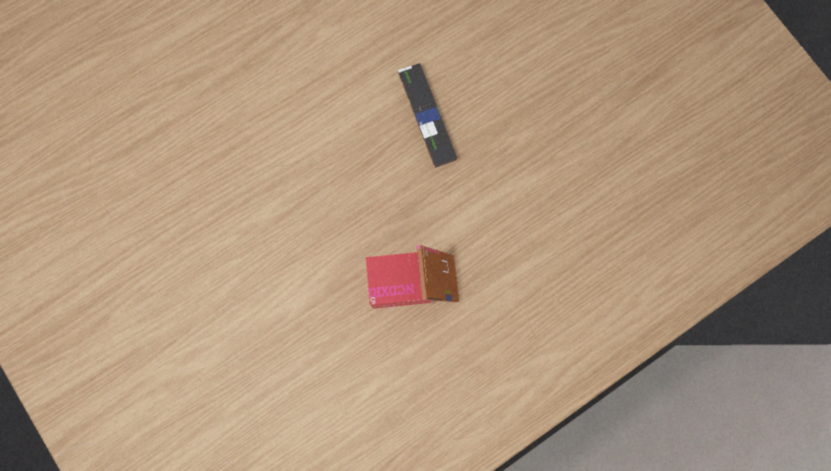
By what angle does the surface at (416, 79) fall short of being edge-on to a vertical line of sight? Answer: Roughly 90°
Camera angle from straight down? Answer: Roughly 10°
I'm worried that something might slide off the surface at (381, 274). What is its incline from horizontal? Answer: Roughly 0°
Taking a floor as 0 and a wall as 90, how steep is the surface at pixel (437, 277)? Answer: Roughly 69°
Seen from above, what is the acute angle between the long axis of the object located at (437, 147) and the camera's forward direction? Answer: Roughly 24°
